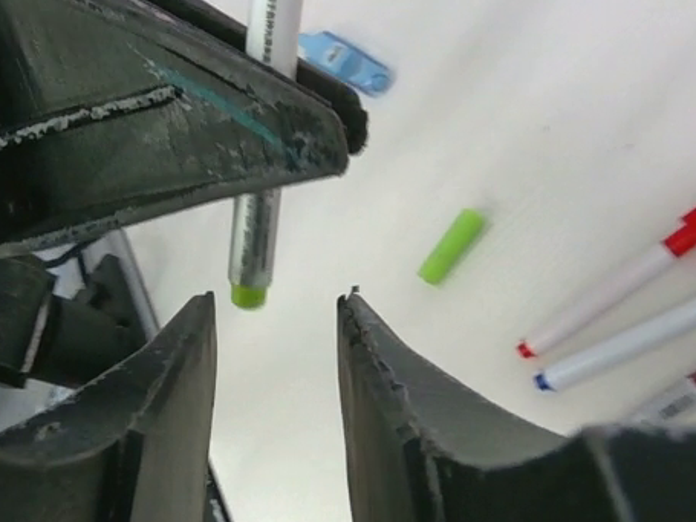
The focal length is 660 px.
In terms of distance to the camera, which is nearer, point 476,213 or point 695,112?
point 695,112

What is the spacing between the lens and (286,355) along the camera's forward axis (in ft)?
1.279

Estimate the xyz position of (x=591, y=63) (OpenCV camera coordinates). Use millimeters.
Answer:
(116, -95, 326)

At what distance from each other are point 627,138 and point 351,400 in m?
0.234

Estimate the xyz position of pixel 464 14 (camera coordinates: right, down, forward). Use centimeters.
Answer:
(6.8, -14.6, 39.3)

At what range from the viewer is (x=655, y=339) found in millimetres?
260

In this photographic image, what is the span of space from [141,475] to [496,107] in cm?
31.9

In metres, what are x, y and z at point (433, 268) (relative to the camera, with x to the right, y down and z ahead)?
(0.041, 0.003, 0.334)

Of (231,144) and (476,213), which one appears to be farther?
(476,213)

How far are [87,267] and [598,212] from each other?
0.431 meters

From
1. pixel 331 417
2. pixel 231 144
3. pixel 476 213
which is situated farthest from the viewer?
pixel 331 417

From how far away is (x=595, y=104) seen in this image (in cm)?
31.6

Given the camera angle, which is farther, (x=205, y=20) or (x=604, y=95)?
(x=604, y=95)

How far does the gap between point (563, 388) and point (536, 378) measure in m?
0.011

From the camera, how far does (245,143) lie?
128mm

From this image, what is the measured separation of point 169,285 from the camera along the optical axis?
0.498 metres

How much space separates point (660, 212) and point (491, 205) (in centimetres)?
7.8

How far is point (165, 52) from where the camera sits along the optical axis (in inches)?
4.81

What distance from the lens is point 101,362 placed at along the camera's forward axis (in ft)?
1.529

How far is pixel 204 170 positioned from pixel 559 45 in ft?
0.873

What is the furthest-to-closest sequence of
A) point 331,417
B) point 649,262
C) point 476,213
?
point 331,417 → point 476,213 → point 649,262

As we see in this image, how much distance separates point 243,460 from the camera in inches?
15.04

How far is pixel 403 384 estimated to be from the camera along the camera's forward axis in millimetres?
94
